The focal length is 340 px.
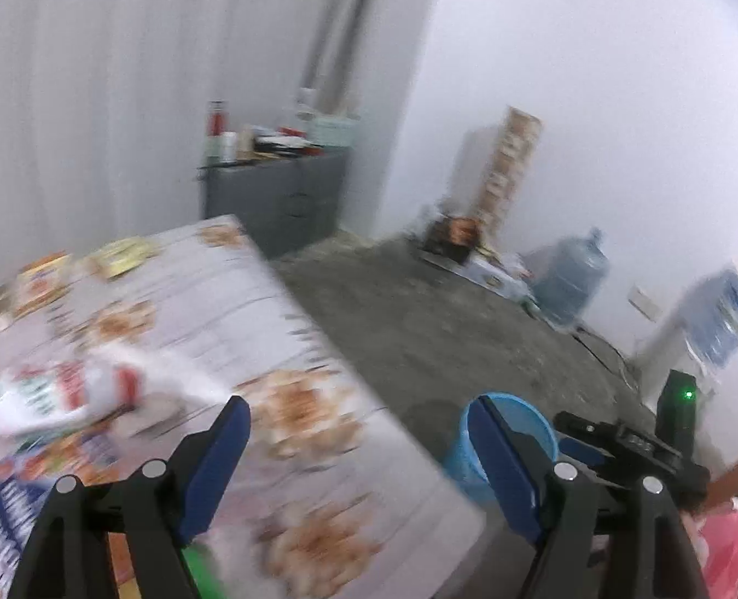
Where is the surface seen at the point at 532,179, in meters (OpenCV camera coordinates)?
(0.795, -0.590, 1.426)

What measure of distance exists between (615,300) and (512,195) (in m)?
0.73

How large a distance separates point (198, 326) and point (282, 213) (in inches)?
36.09

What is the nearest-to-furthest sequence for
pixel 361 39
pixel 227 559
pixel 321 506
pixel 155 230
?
pixel 227 559, pixel 321 506, pixel 155 230, pixel 361 39

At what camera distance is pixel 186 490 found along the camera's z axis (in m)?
0.06

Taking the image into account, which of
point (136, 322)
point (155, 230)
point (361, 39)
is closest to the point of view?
point (136, 322)

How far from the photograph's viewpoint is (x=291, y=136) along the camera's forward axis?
3.797 feet

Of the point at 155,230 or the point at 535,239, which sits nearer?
the point at 155,230

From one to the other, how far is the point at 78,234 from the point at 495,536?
142.5 cm

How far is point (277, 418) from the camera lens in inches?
11.20

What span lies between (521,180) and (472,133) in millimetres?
394

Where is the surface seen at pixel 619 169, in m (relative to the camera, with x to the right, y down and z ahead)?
(1.134, -0.602, 1.122)

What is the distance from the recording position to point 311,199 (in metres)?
1.25

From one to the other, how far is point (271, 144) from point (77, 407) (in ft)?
3.67

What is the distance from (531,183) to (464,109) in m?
0.49

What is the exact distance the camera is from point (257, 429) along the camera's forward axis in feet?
0.89

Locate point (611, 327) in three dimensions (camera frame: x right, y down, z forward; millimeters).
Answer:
(1236, 123, 1375)

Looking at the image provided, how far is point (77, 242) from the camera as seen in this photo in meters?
0.72

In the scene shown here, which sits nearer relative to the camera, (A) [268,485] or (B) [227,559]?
(B) [227,559]

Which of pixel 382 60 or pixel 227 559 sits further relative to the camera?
pixel 382 60

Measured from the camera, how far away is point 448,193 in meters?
1.80

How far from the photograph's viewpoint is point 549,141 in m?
1.30

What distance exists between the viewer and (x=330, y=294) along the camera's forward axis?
3.946 feet
